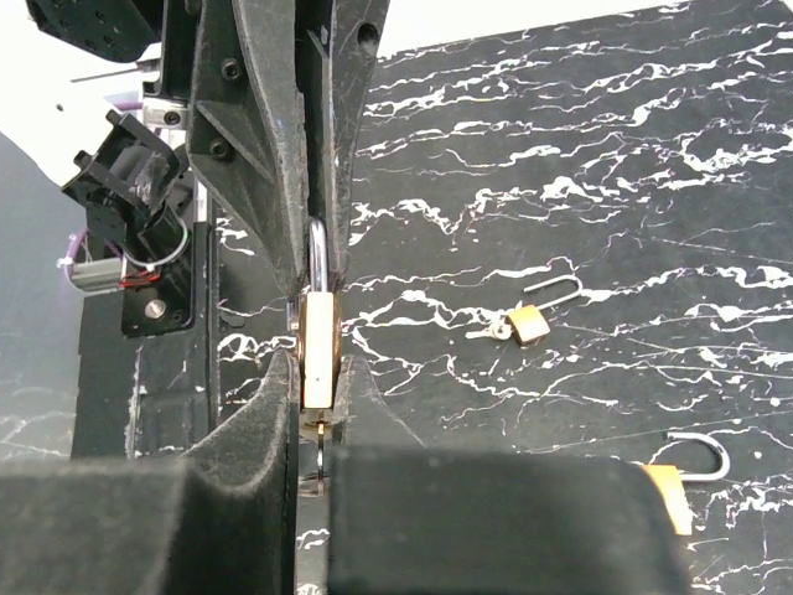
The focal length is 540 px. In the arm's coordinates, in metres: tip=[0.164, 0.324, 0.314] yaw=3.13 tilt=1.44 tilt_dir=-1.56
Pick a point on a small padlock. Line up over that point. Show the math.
Small padlock: pixel (528, 322)
Going straight down, the gripper lands at: (379, 537)
Offset right in the picture ≈ 0.134 m
Offset up in the picture ≈ 0.165 m
Picture right, in the arm's axes = (cos(yaw), sin(yaw)) = (cos(3.13), sin(3.13)) = (-1.000, 0.012)
Picture up, in the arm's axes = (-sin(yaw), cos(yaw)) = (-0.012, -1.000)
Move = offset right · picture right + offset up · picture up = 0.134 · (-1.000, 0.012) + 0.165 · (-0.012, -1.000) = (-0.136, -0.163) m
New position = tip + move = (0.164, 0.324) + (-0.136, -0.163) = (0.028, 0.161) m
Distance to move = √((-0.136)² + (-0.163)²) = 0.212 m
Already lined up (within 0.02 m)? 0.212 ≥ 0.02, so no
